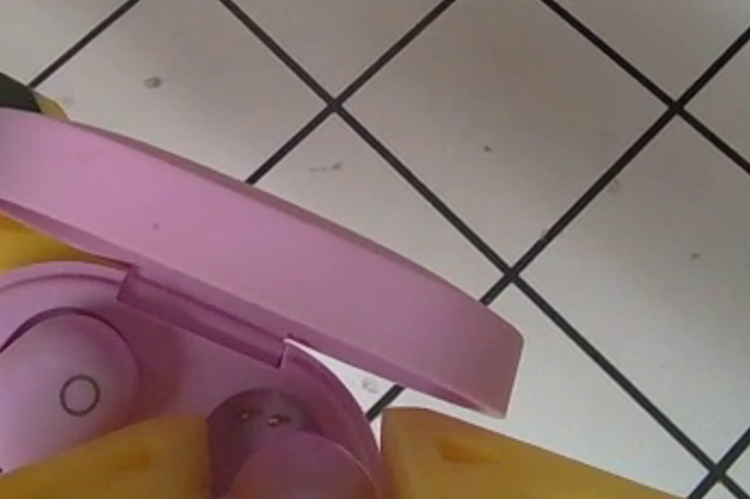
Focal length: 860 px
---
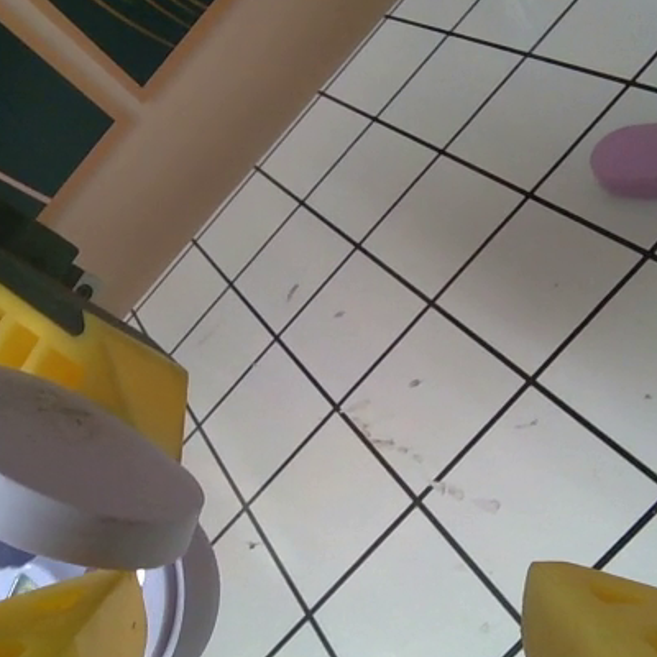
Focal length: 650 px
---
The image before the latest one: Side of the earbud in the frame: left.
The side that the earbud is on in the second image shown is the right.
